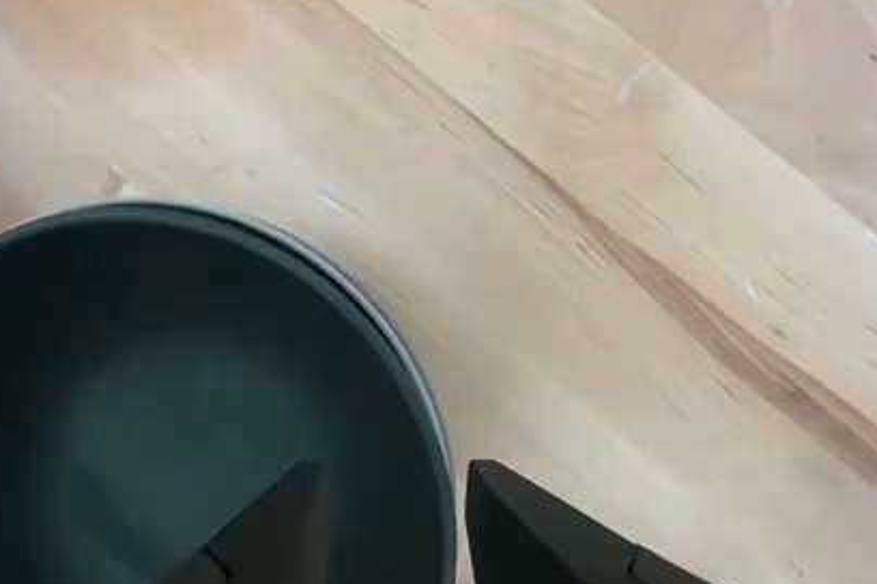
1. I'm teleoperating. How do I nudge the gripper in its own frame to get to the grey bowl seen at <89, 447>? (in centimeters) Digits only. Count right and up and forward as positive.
[-8.6, -4.0, 9.1]
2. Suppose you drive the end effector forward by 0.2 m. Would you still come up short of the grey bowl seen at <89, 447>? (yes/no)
No.
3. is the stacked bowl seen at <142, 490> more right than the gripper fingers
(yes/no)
No.
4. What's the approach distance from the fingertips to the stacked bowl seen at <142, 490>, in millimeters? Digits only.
90
